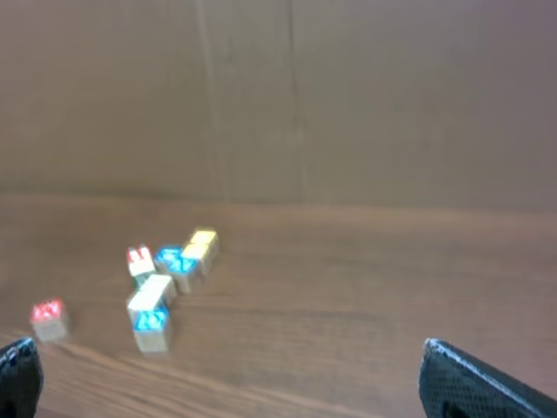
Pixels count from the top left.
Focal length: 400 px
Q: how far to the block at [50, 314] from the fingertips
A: Distance is 39.4 centimetres.
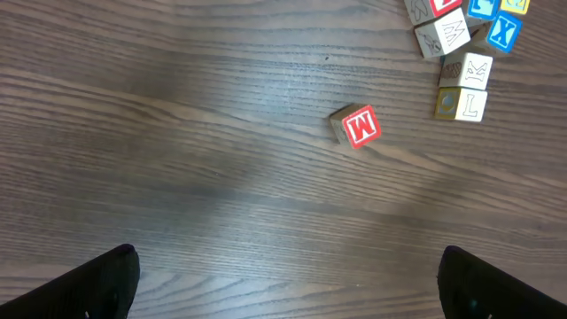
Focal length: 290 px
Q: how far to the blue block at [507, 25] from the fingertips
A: Distance is 30.5 centimetres.
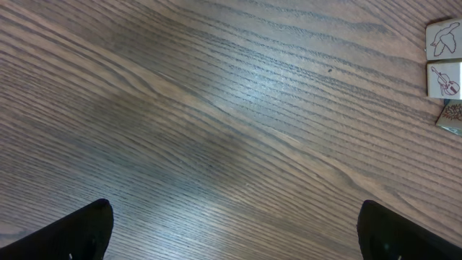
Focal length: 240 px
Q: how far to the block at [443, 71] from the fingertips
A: Distance is 21.9 centimetres.
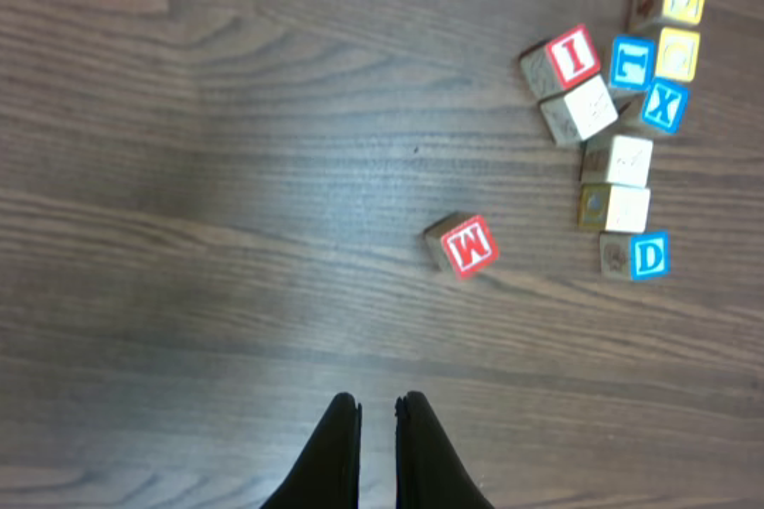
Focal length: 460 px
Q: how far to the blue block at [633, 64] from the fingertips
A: Distance is 29.6 centimetres.
